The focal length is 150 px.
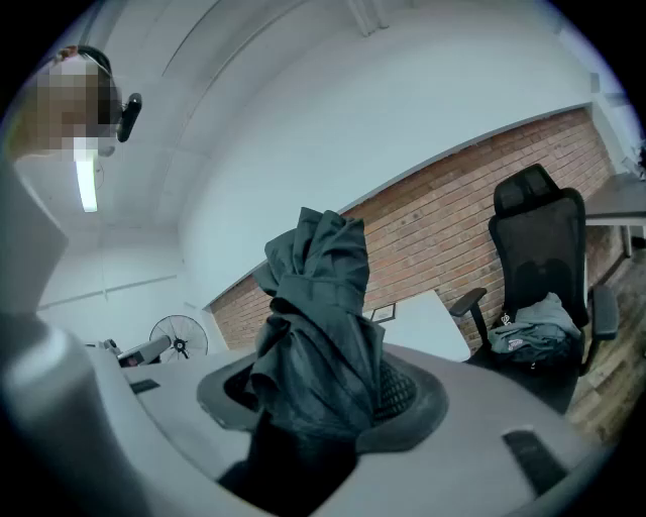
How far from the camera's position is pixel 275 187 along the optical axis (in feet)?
3.409

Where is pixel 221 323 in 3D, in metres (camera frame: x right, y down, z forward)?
(-1.600, 0.973, 2.073)

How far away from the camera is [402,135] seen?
0.633 metres

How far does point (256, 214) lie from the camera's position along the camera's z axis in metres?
1.156

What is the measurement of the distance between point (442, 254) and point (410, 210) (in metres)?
0.320

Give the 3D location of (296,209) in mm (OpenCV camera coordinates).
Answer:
(-176, -355, 985)

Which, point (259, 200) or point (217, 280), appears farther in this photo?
point (217, 280)

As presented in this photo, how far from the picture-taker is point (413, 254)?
82.5 cm

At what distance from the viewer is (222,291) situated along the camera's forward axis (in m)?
1.595

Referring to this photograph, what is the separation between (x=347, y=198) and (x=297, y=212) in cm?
35.3

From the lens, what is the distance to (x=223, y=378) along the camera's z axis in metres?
0.050

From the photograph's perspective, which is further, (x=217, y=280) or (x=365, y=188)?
(x=217, y=280)

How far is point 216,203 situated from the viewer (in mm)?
1420

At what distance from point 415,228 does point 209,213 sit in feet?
6.689

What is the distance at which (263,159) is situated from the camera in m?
1.051

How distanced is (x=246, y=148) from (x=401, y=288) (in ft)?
5.572

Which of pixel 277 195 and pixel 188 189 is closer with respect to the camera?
pixel 277 195

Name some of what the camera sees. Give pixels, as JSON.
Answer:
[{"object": "dark grey-green folded fabric umbrella", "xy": [317, 313]}]
